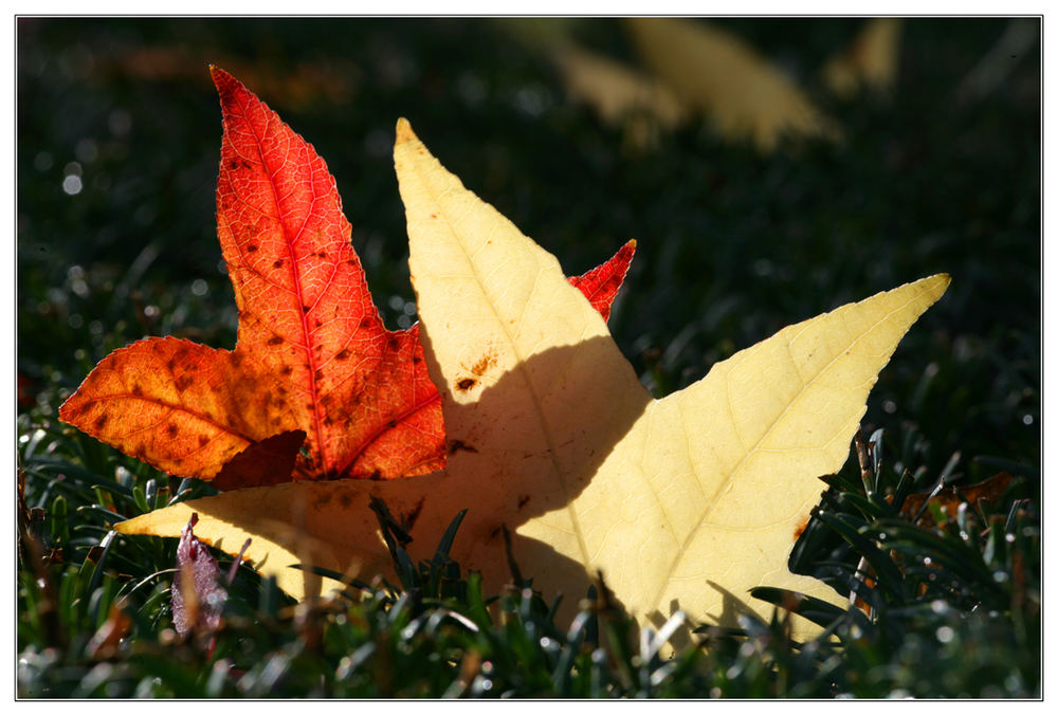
Between pixel (962, 366) and the maple leaf seen at (580, 438), which is at greater depth?

pixel (962, 366)

I'd like the distance from the camera to pixel (287, 195). Use cm. A rough figure will do. Just the number.

18

What is the distance between the camera and the small pink leaf fragment seen at (196, 585) in cm? A rough figure will do. Just the number.

18

How far away from the viewer does the red leaf seen at (284, 338) sit in cm? A rough figure will do. Just the number.

19

